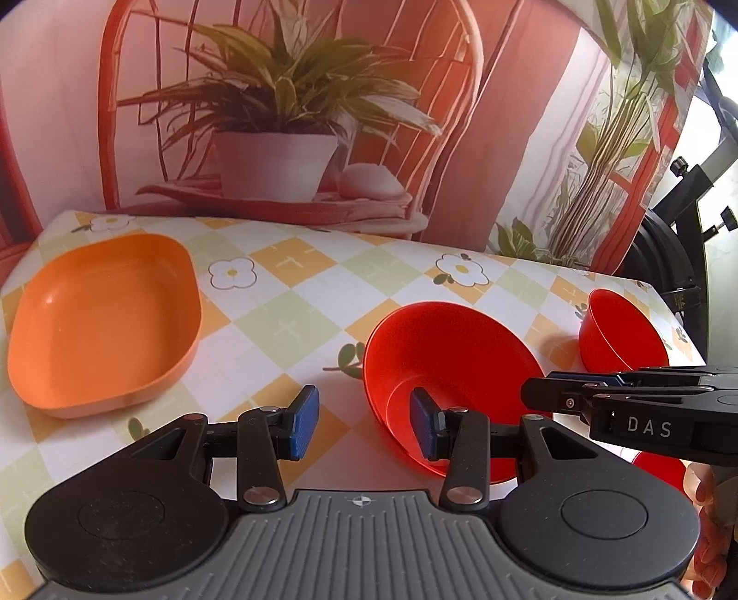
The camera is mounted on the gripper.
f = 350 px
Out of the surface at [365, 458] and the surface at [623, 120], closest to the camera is the surface at [365, 458].
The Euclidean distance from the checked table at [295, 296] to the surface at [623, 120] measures 0.56 m.
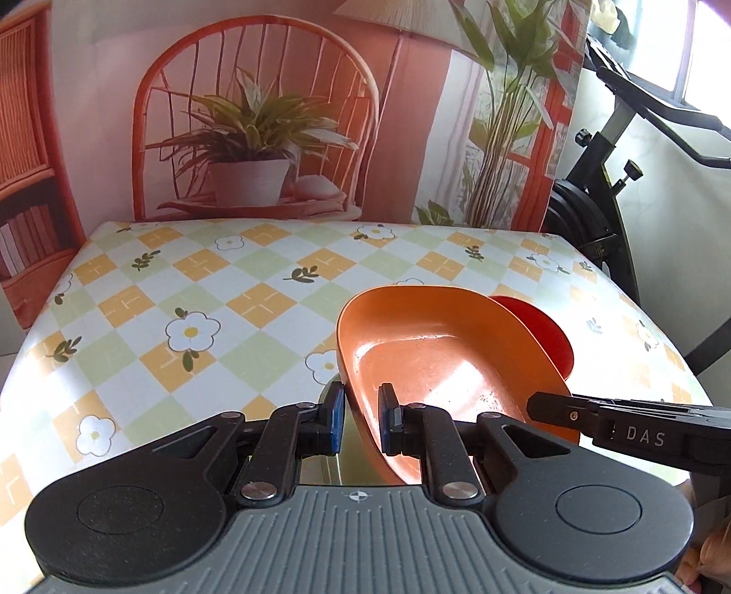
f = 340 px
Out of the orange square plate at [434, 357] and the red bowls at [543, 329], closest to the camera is the orange square plate.
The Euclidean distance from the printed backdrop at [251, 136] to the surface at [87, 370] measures 0.42 m.
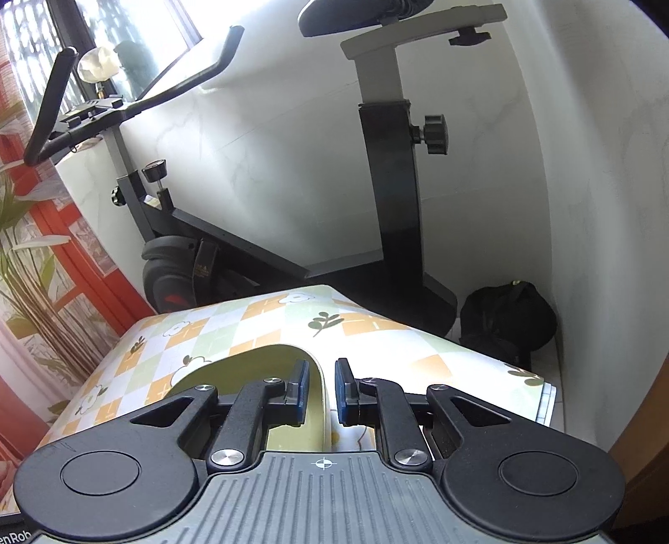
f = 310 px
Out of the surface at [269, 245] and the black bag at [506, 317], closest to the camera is the black bag at [506, 317].
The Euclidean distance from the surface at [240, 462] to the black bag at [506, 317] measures 0.69 m.
